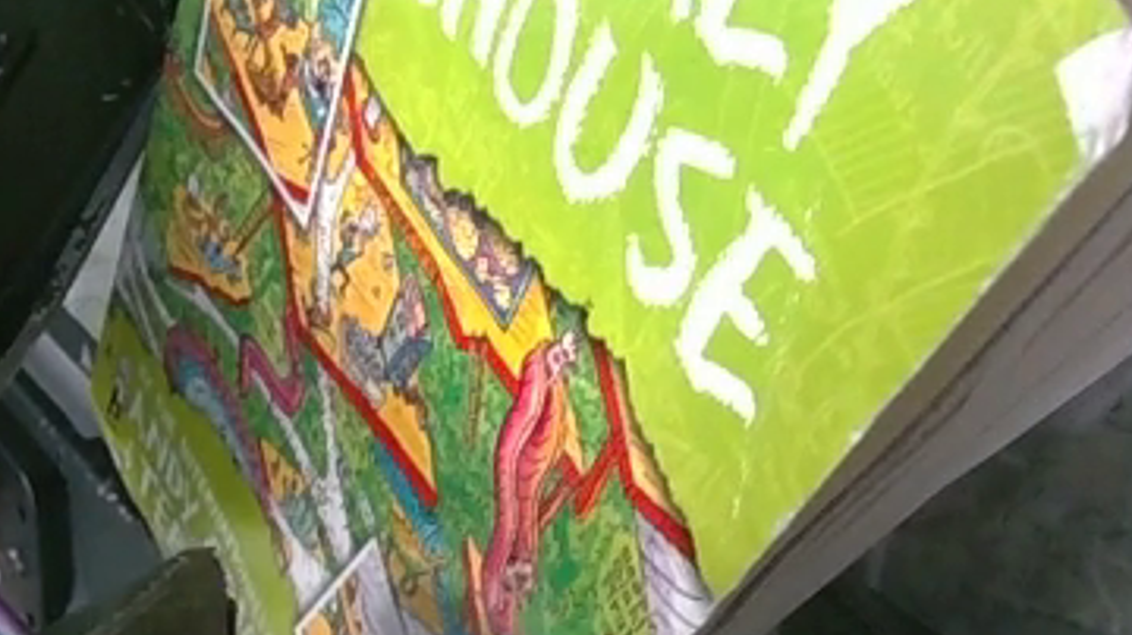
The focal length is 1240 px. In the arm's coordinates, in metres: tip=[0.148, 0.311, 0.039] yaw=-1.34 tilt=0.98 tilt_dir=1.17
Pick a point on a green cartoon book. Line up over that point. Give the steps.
Green cartoon book: pixel (712, 99)
Going straight down, the gripper lands at: (499, 584)
Error right in the image ≈ 0.037 m
Error up in the image ≈ 0.059 m
Image right, in the arm's axes = (cos(yaw), sin(yaw)) = (cos(-1.34), sin(-1.34)) = (0.229, -0.973)
Image up, in the arm's axes = (-sin(yaw), cos(yaw)) = (0.973, 0.229)
Move = error right * image right + error up * image up = 0.037 * (0.229, -0.973) + 0.059 * (0.973, 0.229) = (0.066, -0.022) m
Goal = tip + move = (0.148, 0.311) + (0.066, -0.022) = (0.214, 0.289) m
Length of the move = sqrt(0.066^2 + (-0.022)^2) = 0.070 m
Lined up before moving (within 0.02 m)? 0.070 >= 0.02, so no
